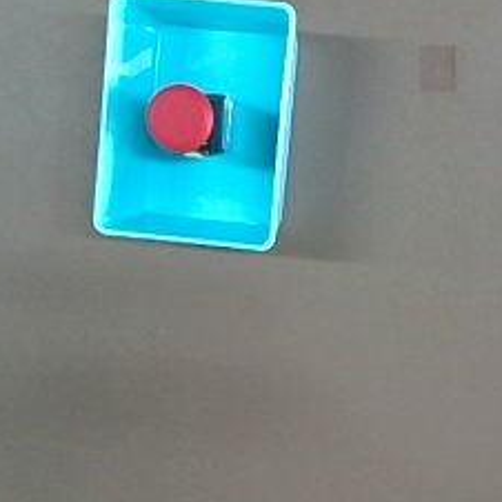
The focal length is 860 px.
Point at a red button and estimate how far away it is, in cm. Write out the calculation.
Pixel: (178, 114)
Edge pixels: (181, 85), (181, 154)
Span in pixels = 154 - 85 = 69 px
True span ≈ 3.9 cm
Depth = focal length · true span / span in pixels = 860 · 3.9 / 69 = 48.6 cm
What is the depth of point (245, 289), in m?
0.580
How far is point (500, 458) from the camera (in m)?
0.585
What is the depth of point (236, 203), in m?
0.576
